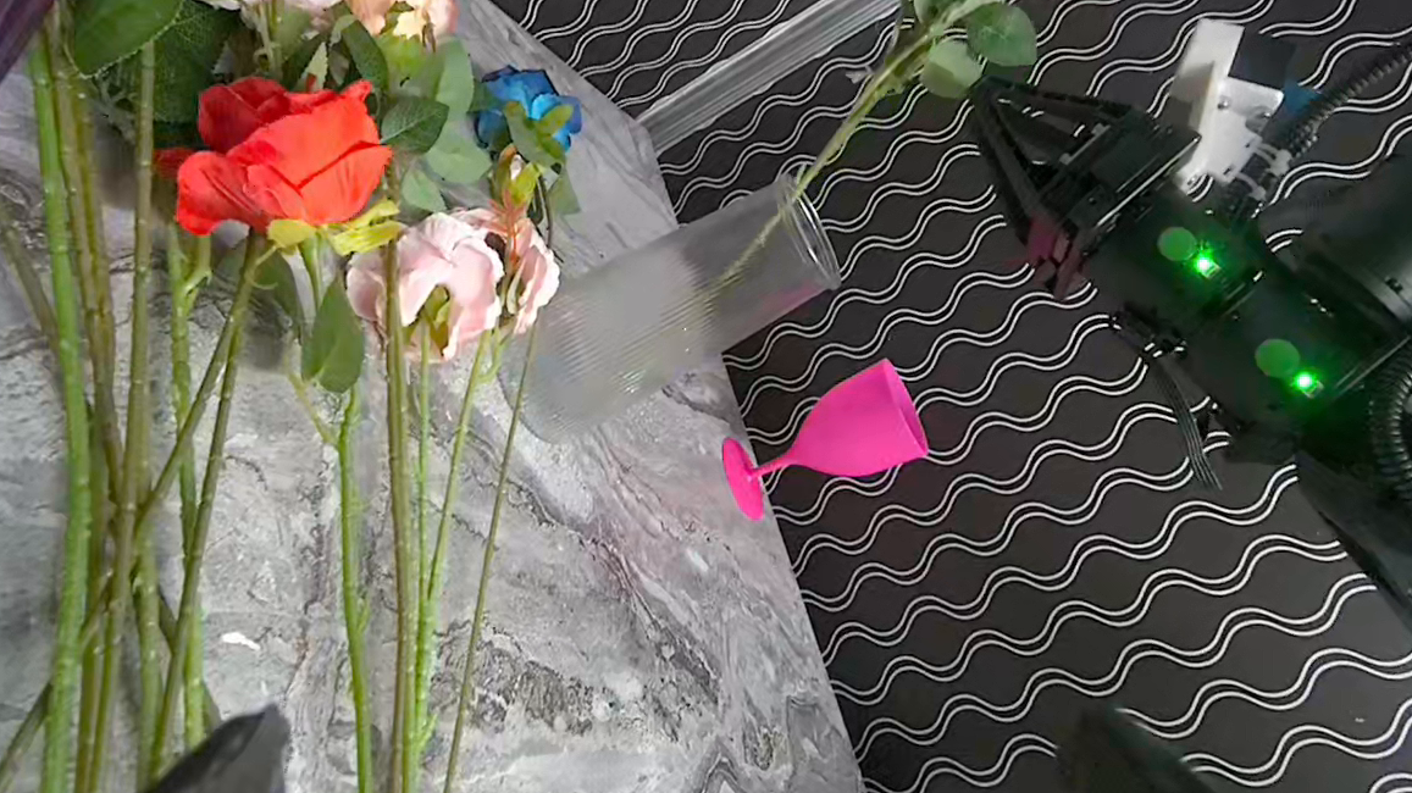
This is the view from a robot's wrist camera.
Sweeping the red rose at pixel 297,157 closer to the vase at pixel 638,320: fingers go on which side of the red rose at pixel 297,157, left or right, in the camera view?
Left
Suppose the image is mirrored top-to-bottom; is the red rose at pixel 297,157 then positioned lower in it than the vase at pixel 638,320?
Yes
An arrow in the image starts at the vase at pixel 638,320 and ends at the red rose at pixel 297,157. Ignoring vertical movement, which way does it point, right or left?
Left
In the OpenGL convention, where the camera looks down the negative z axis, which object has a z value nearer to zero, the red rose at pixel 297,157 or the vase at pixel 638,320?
The red rose
